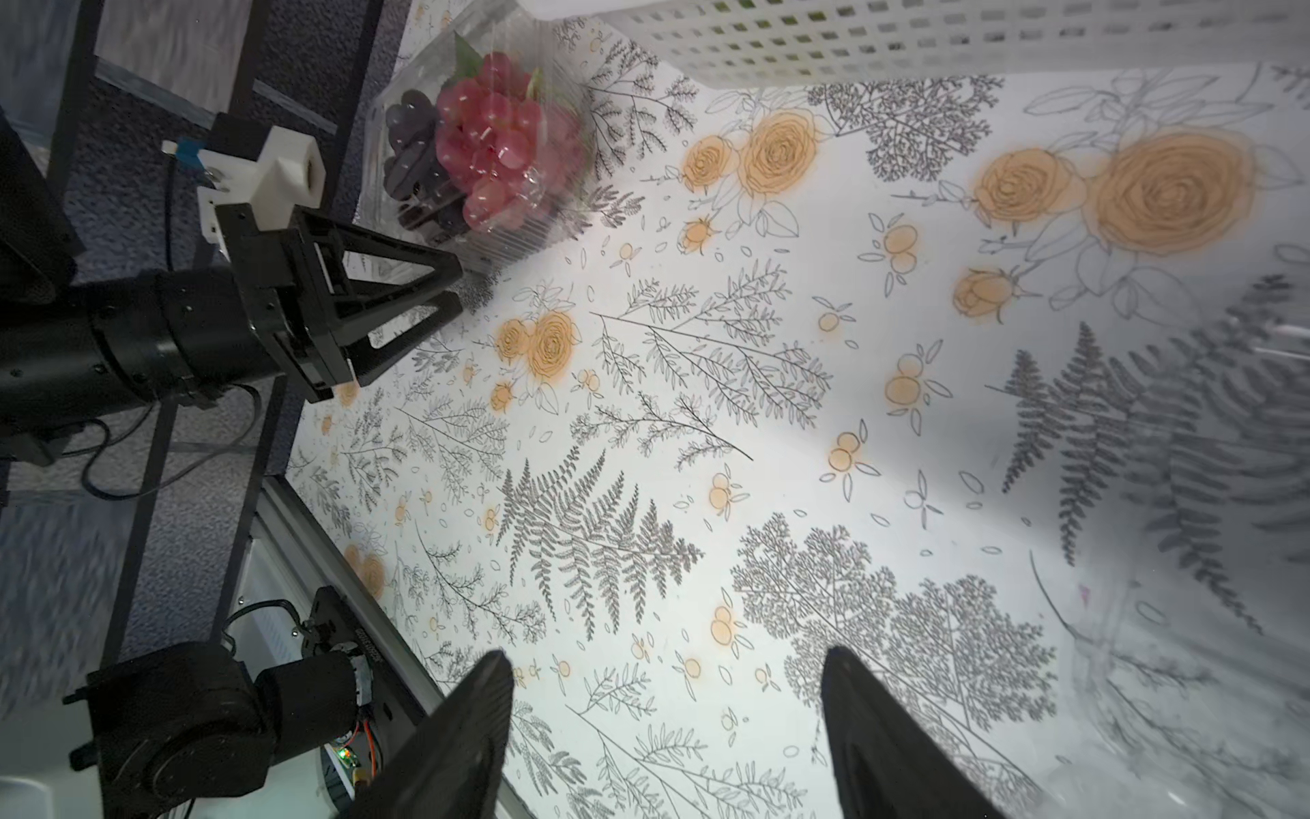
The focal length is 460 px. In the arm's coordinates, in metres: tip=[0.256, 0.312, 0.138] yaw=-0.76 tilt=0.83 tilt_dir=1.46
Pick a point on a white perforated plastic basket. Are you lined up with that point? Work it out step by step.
White perforated plastic basket: pixel (744, 44)
Where the gripper would land if it went straight down: (821, 582)
Error right in the picture ~ -0.010 m
Error up in the picture ~ 0.212 m
Picture right, in the arm's axes = (cos(yaw), sin(yaw)) = (cos(-0.76), sin(-0.76)) = (0.725, -0.689)
Picture up, in the arm's axes = (-sin(yaw), cos(yaw)) = (0.689, 0.725)
Move = error right * picture right + error up * picture up = -0.010 * (0.725, -0.689) + 0.212 * (0.689, 0.725) = (0.139, 0.161) m
Target = tip + move = (0.256, 0.312) + (0.139, 0.161) = (0.395, 0.473) m
Distance to move = sqrt(0.139**2 + 0.161**2) = 0.213 m
Lined up (within 0.02 m)? 0.213 >= 0.02, so no
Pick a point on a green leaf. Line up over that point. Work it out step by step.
Green leaf: pixel (466, 55)
Where the gripper would land if it went straight down: (821, 582)
Error right in the picture ~ -0.183 m
Error up in the picture ~ 0.283 m
Picture right, in the arm's axes = (cos(yaw), sin(yaw)) = (cos(-0.76), sin(-0.76)) = (0.725, -0.689)
Picture up, in the arm's axes = (-sin(yaw), cos(yaw)) = (0.689, 0.725)
Move = error right * picture right + error up * picture up = -0.183 * (0.725, -0.689) + 0.283 * (0.689, 0.725) = (0.062, 0.331) m
Target = tip + move = (0.256, 0.312) + (0.062, 0.331) = (0.318, 0.643) m
Distance to move = sqrt(0.062**2 + 0.331**2) = 0.337 m
Lined up before the move (within 0.02 m)? 0.337 >= 0.02, so no
